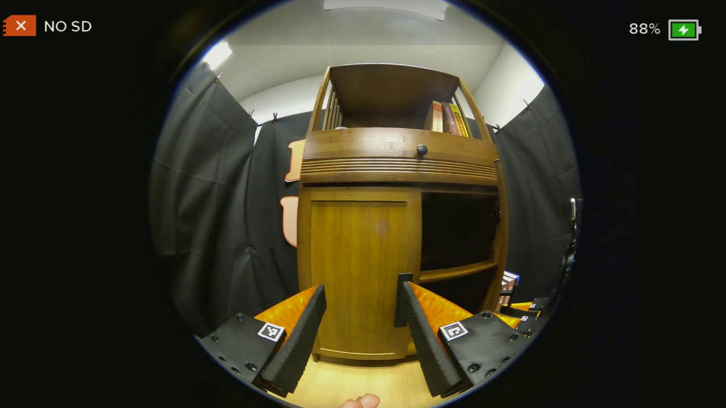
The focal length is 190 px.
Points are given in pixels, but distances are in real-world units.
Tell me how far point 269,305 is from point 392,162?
133.4 cm

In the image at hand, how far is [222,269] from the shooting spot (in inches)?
33.78

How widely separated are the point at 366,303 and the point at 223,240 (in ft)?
3.68

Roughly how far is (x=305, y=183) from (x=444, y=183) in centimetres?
31.3

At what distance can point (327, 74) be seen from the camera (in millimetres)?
506

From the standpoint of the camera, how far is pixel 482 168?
14.89 inches

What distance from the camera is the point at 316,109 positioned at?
0.46 meters

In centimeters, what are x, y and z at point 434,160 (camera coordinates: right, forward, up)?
(16.2, 37.3, 11.8)

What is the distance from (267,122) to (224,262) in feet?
3.95

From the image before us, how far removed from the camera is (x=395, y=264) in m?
0.36

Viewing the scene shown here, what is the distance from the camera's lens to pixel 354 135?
0.38 m

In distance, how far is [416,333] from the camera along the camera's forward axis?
0.08 m

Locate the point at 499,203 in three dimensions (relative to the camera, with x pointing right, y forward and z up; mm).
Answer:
(382, 400, 7)

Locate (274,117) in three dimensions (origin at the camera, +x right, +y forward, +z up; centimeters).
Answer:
(-68.4, 112.8, 78.0)

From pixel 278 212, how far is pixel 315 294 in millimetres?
1039

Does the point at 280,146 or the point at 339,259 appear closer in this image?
the point at 339,259

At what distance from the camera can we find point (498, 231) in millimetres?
405

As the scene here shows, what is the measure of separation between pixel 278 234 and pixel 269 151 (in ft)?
2.12

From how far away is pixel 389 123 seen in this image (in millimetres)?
792

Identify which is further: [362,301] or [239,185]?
[239,185]

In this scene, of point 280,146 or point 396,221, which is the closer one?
point 396,221
